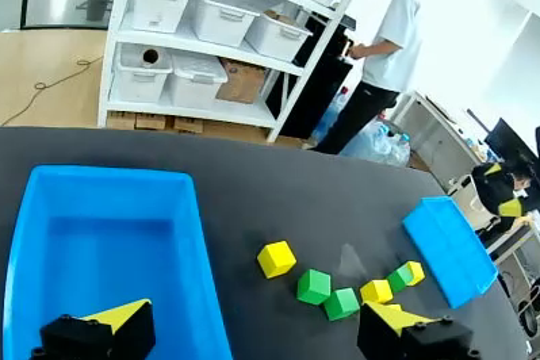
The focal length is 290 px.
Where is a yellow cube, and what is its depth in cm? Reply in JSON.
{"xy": [276, 259], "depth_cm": 32.0}
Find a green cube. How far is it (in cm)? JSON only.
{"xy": [313, 288], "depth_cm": 31.1}
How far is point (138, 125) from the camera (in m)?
1.491
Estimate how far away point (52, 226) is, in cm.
25.1
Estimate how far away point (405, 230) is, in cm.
52.9
